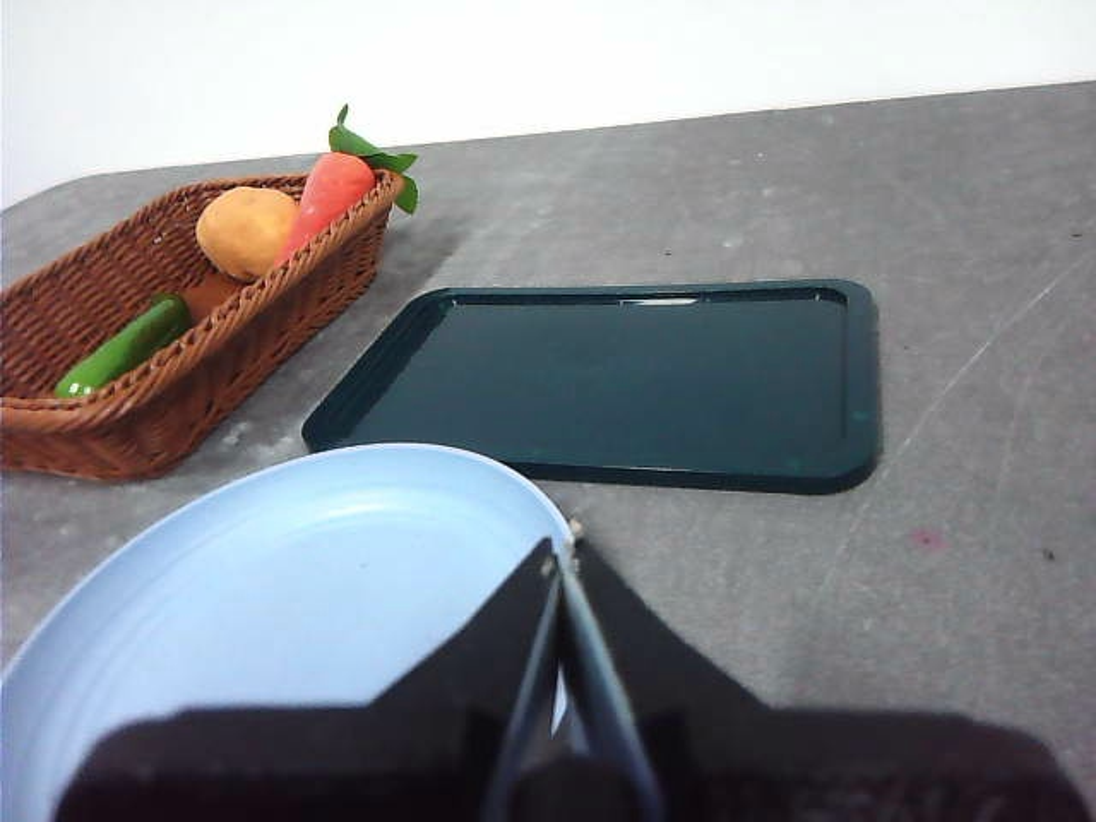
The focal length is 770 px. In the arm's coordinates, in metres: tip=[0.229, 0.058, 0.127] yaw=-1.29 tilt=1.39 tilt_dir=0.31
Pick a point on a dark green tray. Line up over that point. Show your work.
Dark green tray: pixel (617, 379)
Going straight down, the gripper lands: below the picture
Offset right in the picture ~ 0.014 m
Offset up in the picture ~ 0.245 m
Picture right, in the arm's axes = (cos(yaw), sin(yaw)) = (cos(-1.29), sin(-1.29)) = (0.277, -0.961)
Picture up, in the arm's axes = (-sin(yaw), cos(yaw)) = (0.961, 0.277)
Move = offset right * picture right + offset up * picture up = 0.014 * (0.277, -0.961) + 0.245 * (0.961, 0.277) = (0.239, 0.054) m
Goal = tip + move = (0.229, 0.058) + (0.239, 0.054) = (0.468, 0.112) m
Length of the move = sqrt(0.239**2 + 0.054**2) = 0.245 m
Lined up already (within 0.02 m)? 0.245 >= 0.02, so no
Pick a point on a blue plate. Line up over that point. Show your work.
Blue plate: pixel (257, 583)
Going straight down, the gripper lands: below the picture
Offset right in the picture ~ -0.137 m
Offset up in the picture ~ 0.135 m
Picture right, in the arm's axes = (cos(yaw), sin(yaw)) = (cos(-1.29), sin(-1.29)) = (0.277, -0.961)
Picture up, in the arm's axes = (-sin(yaw), cos(yaw)) = (0.961, 0.277)
Move = offset right * picture right + offset up * picture up = -0.137 * (0.277, -0.961) + 0.135 * (0.961, 0.277) = (0.092, 0.169) m
Goal = tip + move = (0.229, 0.058) + (0.092, 0.169) = (0.321, 0.227) m
Length of the move = sqrt(0.092**2 + 0.169**2) = 0.192 m
Lined up already (within 0.02 m)? 0.192 >= 0.02, so no
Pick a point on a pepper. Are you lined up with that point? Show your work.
Pepper: pixel (124, 348)
Going straight down, the gripper lands: below the picture
Offset right in the picture ~ -0.248 m
Offset up in the picture ~ 0.285 m
Picture right, in the arm's axes = (cos(yaw), sin(yaw)) = (cos(-1.29), sin(-1.29)) = (0.277, -0.961)
Picture up, in the arm's axes = (-sin(yaw), cos(yaw)) = (0.961, 0.277)
Move = offset right * picture right + offset up * picture up = -0.248 * (0.277, -0.961) + 0.285 * (0.961, 0.277) = (0.205, 0.317) m
Goal = tip + move = (0.229, 0.058) + (0.205, 0.317) = (0.434, 0.375) m
Length of the move = sqrt(0.205**2 + 0.317**2) = 0.378 m
Lined up (within 0.02 m)? 0.378 >= 0.02, so no
